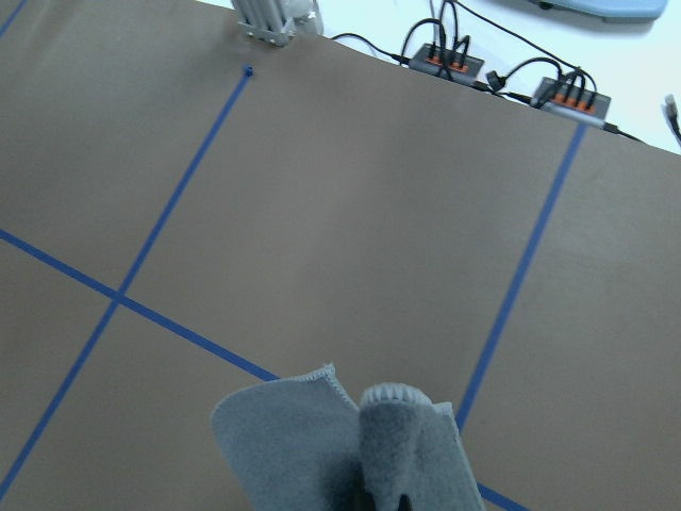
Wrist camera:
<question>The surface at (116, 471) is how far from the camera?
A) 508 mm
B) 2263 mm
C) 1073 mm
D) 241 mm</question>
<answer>A</answer>
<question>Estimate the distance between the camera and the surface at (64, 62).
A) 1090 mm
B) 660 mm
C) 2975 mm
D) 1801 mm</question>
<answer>B</answer>
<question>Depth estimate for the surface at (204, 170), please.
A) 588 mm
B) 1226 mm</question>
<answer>A</answer>
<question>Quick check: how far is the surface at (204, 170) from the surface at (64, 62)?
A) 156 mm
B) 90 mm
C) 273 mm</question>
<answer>C</answer>
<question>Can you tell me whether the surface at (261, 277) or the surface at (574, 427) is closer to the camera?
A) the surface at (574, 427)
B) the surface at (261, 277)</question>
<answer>A</answer>
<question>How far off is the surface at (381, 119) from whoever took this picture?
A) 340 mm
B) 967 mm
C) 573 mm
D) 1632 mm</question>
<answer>C</answer>
